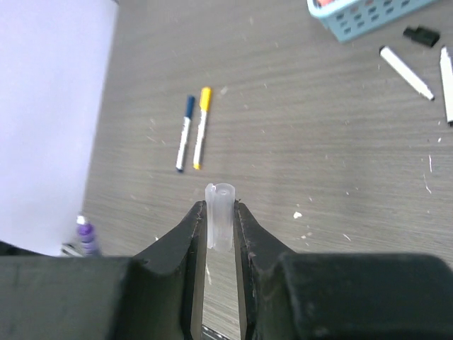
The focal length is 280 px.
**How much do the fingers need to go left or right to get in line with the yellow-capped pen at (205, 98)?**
Left: 2.8 centimeters

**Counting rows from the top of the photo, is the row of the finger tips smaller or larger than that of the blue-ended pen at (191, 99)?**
Larger

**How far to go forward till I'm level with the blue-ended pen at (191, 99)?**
34.3 centimeters

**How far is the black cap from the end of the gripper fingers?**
30.2 centimeters

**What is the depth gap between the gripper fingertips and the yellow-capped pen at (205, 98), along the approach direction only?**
32.3 centimeters

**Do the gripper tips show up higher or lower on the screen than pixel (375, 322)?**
Higher

